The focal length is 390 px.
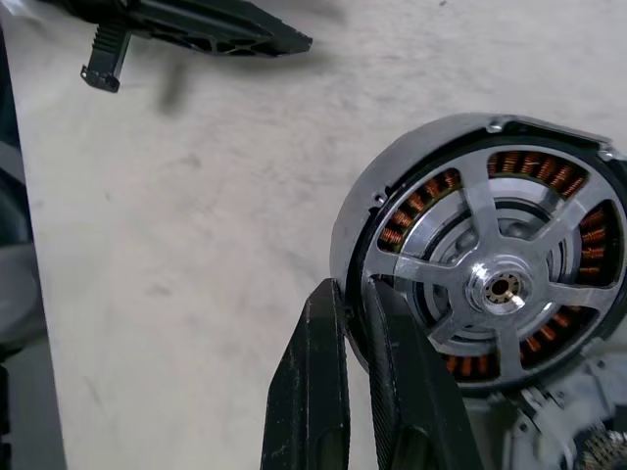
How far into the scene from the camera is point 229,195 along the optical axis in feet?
0.611

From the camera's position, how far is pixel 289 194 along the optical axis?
180 millimetres

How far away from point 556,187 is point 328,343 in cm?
6.5

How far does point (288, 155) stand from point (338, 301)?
0.113m

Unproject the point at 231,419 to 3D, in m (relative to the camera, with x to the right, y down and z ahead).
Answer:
(-0.032, 0.076, 0.156)

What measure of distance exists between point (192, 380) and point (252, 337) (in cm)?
3.2

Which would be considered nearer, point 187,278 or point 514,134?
point 514,134

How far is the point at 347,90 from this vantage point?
0.187 meters

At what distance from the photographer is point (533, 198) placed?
0.092m

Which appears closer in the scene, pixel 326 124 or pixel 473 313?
pixel 473 313

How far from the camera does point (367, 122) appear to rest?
0.182 metres

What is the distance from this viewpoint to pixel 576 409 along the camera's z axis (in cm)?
10.6

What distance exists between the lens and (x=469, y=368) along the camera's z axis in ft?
0.333

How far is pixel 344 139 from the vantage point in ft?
0.596

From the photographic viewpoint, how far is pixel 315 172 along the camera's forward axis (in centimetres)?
18.1

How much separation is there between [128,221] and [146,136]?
0.046 meters

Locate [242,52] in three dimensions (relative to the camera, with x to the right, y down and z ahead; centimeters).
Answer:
(-3.2, -8.6, 18.2)

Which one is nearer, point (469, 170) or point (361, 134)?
point (469, 170)

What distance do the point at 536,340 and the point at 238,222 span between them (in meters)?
0.128

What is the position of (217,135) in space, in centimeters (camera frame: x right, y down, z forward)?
(-4.7, -4.9, 19.4)
